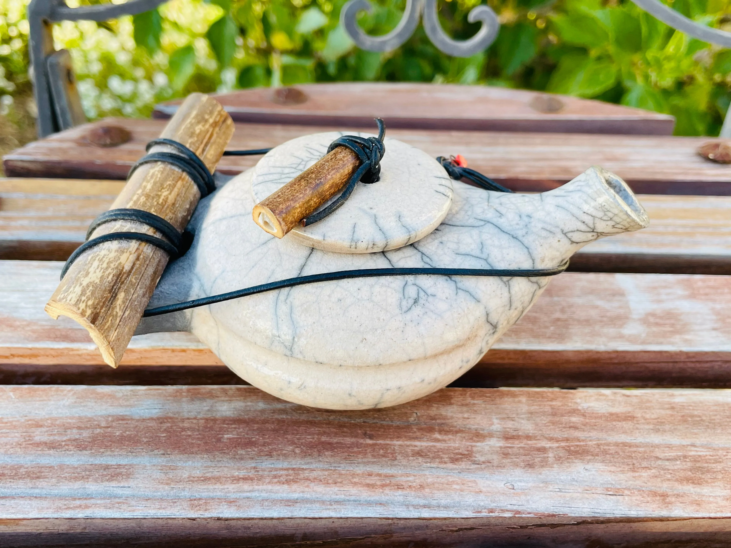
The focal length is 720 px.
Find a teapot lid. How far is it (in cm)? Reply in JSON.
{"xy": [367, 205], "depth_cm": 27.7}
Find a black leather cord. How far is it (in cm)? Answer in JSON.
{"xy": [356, 275], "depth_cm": 27.0}
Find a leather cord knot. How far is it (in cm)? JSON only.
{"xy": [363, 171], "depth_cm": 28.1}
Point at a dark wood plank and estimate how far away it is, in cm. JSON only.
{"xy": [434, 107], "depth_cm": 53.4}
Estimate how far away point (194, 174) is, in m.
0.329
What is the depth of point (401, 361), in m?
0.274
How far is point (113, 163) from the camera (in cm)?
44.6
